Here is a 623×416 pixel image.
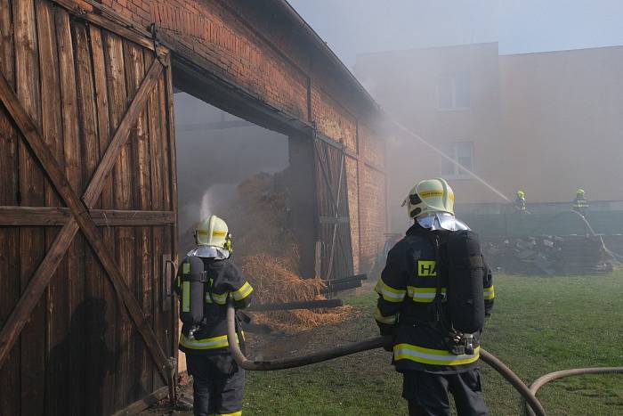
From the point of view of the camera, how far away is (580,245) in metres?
13.5

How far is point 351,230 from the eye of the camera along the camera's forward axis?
1133 cm

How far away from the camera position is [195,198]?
1116cm

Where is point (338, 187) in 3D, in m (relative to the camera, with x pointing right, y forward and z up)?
(0.60, 10.22, 0.45)

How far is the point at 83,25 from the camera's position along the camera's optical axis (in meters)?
3.60

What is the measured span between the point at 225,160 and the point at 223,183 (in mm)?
930

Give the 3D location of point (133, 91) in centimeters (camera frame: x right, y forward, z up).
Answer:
(-159, 411, 104)

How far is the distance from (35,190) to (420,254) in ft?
8.35

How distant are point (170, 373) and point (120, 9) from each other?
3326mm

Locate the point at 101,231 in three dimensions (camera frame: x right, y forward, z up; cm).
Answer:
(-168, 367, -18)

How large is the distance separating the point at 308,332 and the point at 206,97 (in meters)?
3.62

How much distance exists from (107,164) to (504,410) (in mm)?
3827

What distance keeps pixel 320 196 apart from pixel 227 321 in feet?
19.9

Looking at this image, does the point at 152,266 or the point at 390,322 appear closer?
the point at 390,322

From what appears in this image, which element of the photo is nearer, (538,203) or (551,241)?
(551,241)

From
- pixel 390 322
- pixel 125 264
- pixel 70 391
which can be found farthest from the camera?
pixel 125 264

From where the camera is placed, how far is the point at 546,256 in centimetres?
1379

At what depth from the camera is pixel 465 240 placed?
2516 mm

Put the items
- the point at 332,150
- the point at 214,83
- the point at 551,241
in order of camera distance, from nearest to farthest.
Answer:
the point at 214,83 < the point at 332,150 < the point at 551,241

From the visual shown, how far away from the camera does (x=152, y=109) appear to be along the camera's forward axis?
14.3 ft

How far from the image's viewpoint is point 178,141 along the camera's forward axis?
40.9 ft

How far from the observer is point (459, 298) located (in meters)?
2.48

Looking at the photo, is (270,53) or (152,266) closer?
(152,266)
